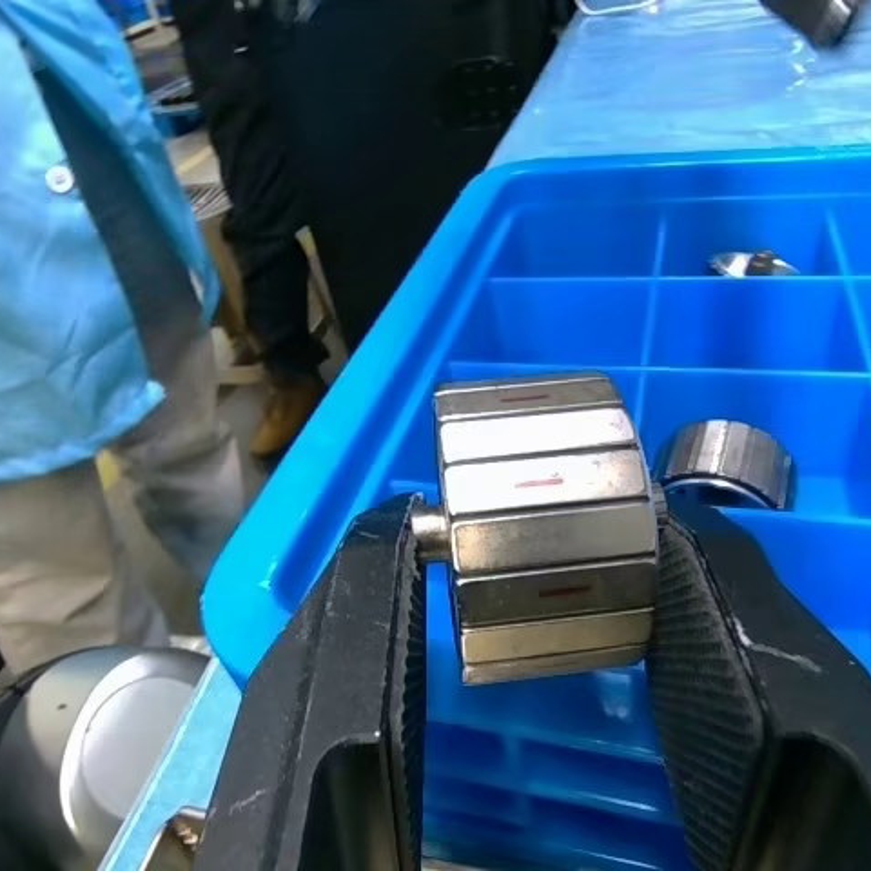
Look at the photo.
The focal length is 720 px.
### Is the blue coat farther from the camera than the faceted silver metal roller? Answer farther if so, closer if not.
farther

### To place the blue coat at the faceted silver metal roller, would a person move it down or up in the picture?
down

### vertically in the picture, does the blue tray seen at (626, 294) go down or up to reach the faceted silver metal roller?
down

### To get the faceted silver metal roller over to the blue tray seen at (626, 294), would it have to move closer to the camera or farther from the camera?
farther

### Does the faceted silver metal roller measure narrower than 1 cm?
No

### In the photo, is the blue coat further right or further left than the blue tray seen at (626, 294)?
left

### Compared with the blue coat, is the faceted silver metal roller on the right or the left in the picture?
right

